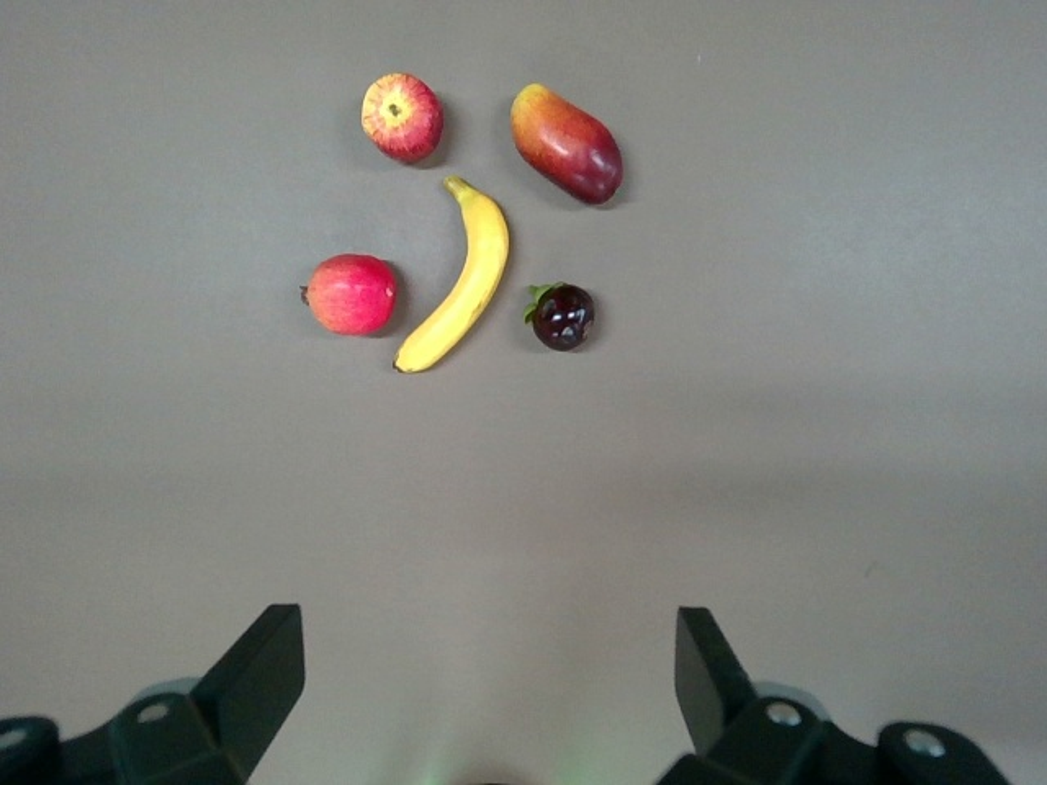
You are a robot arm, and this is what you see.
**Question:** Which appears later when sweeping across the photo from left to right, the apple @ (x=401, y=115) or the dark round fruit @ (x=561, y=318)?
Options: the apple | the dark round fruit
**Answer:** the dark round fruit

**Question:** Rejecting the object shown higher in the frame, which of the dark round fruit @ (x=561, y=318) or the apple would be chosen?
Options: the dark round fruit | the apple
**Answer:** the dark round fruit

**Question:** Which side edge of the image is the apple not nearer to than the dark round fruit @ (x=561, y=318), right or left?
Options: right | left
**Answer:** right

